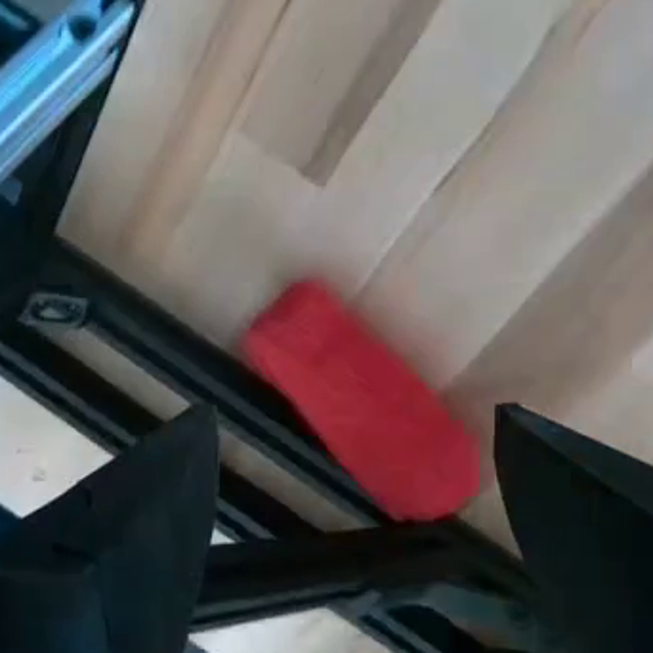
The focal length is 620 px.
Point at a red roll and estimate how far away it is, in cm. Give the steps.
Pixel: (363, 401)
Edge pixels: (267, 304), (464, 507)
Size in pixels = √((464 - 267)² + (507 - 304)²) = 283 px
Physical size ≈ 11.1 cm
Distance from the camera = focal length × physical size / size in pixels = 620 × 11.1 / 283 = 24.3 cm
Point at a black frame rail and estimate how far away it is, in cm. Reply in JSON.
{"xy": [184, 367], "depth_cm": 27.1}
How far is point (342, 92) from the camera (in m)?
0.224
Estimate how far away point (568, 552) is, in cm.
8.1
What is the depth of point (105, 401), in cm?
29.4
